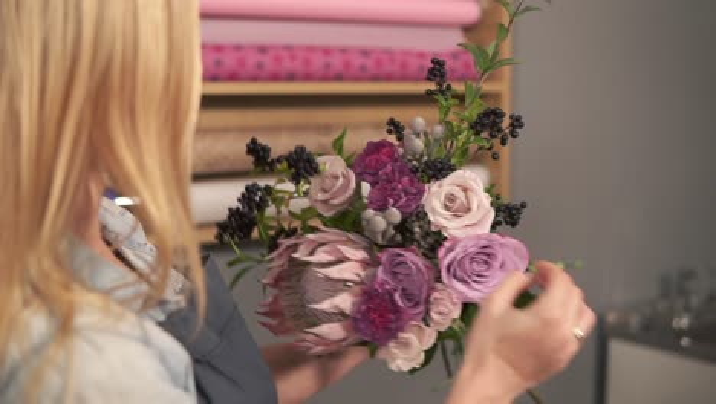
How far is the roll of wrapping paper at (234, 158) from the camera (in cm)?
160.4
